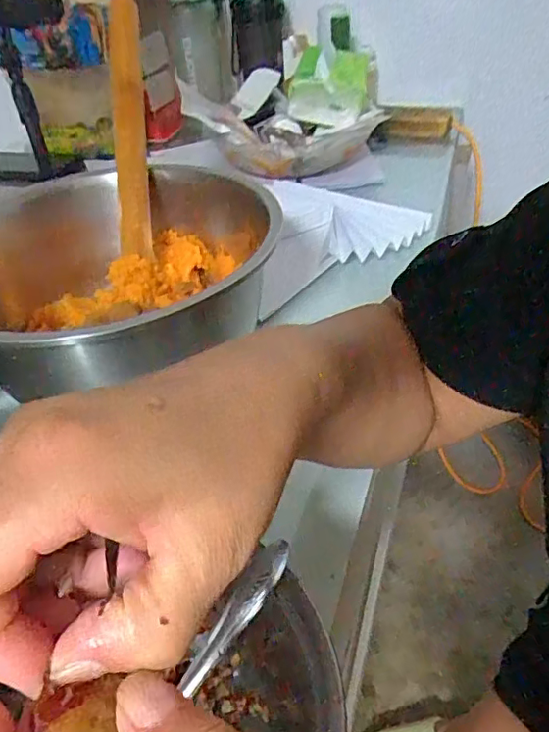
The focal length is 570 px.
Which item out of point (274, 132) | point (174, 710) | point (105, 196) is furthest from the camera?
point (274, 132)

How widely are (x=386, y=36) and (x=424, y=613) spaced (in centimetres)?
90.9

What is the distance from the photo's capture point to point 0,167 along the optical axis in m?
0.904

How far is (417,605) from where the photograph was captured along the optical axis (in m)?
0.840

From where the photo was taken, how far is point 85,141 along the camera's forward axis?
88.0cm

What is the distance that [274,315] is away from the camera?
528mm

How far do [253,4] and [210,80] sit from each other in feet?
0.447

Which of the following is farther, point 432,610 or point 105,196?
point 432,610

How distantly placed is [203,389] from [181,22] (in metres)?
0.878

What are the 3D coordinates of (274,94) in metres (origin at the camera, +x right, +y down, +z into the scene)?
(0.001, -0.388, 0.850)

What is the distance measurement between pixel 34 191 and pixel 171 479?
44.3 centimetres

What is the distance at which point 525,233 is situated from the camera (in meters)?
0.299

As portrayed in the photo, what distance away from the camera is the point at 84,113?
0.927m

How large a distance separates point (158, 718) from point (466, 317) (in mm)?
256

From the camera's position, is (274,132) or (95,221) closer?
(95,221)

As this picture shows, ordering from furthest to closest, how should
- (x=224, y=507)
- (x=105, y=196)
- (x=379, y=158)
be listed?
(x=379, y=158), (x=105, y=196), (x=224, y=507)

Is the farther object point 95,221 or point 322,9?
point 322,9

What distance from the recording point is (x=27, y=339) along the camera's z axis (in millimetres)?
327

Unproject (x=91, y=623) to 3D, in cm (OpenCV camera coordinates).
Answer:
(-4.8, 6.8, 14.4)

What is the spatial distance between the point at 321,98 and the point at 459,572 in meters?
0.715

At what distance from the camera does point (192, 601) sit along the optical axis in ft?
0.487

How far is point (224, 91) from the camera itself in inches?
41.32

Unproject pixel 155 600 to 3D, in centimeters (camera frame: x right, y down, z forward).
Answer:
(-3.1, 6.2, 14.5)
